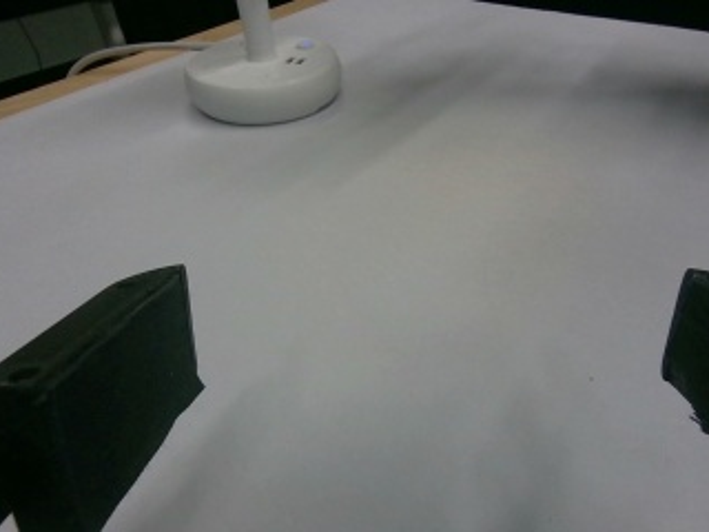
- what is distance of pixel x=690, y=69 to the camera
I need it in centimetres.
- Roughly 39.9 centimetres from the viewpoint.
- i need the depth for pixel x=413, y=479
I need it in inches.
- Roughly 6.1 inches from the viewpoint.
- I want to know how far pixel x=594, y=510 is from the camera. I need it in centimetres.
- The depth is 14.3 centimetres.
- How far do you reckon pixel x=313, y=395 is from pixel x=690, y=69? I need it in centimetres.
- They're about 43.7 centimetres apart.
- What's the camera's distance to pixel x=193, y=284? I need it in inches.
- Somewhere near 9.1 inches.
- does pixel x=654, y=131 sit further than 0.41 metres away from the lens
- no
